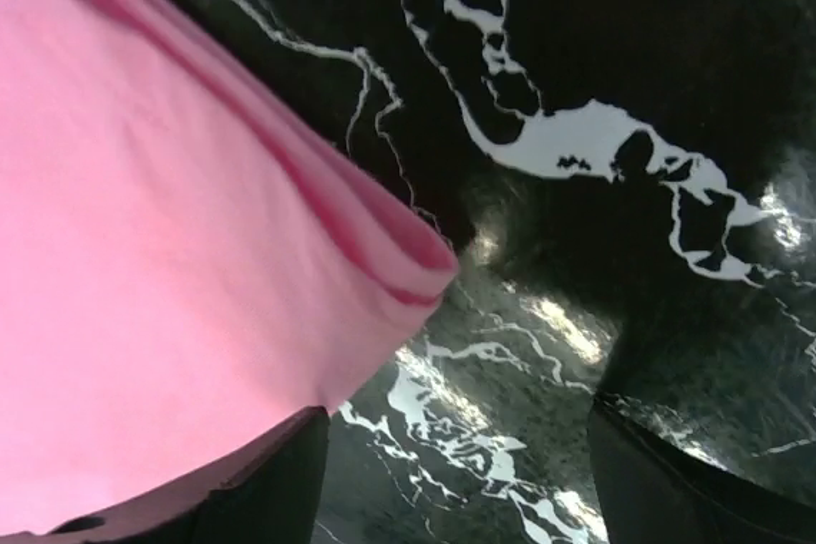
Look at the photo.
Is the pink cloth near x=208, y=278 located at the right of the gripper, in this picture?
nope
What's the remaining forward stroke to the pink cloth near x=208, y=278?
The pink cloth near x=208, y=278: 2.7 cm.
